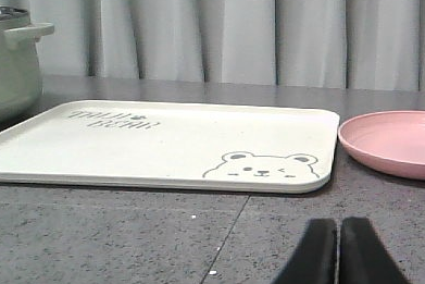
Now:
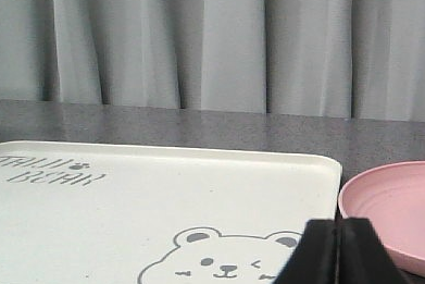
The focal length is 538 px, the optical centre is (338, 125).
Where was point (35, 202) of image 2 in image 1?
[114, 138]
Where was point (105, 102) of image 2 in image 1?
[142, 77]
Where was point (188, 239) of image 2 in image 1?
[232, 158]
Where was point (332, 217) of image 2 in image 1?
[333, 144]
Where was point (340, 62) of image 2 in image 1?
[337, 42]
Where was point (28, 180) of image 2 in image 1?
[103, 125]
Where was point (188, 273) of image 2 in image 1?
[236, 174]
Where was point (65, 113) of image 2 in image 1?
[109, 86]
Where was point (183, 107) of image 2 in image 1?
[207, 80]
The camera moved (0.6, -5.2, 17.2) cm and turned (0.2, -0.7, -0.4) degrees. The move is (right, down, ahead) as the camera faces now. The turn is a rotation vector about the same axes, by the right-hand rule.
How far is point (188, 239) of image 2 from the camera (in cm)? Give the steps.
Match in image 1: (232, 158)
Lens distortion: small
Without the rotation = (232, 158) rotated by (-0.2, 0.7, 0.4) degrees = (239, 159)
Disparity in y = 159 - 239 = -80 px
Pixels from centre = 159 - 125 = 34 px
Depth = (focal length * move down - pixels from centre * move ahead) / disparity = (538 * (-5.2) - 34 * 17.2) / (-80) = (-2797.6 - 584.8) / (-80) = -3382.4 / (-80) = 42.3 cm
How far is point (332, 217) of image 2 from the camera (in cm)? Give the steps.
Match in image 1: (333, 144)
Lens distortion: small
Without the rotation = (333, 144) rotated by (-0.2, 0.7, 0.4) degrees = (339, 146)
Disparity in y = 146 - 217 = -71 px
Pixels from centre = 146 - 125 = 21 px
Depth = (focal length * move down - pixels from centre * move ahead) / disparity = (538 * (-5.2) - 21 * 17.2) / (-71) = (-2797.6 - 361.2) / (-71) = -3158.8 / (-71) = 44.5 cm
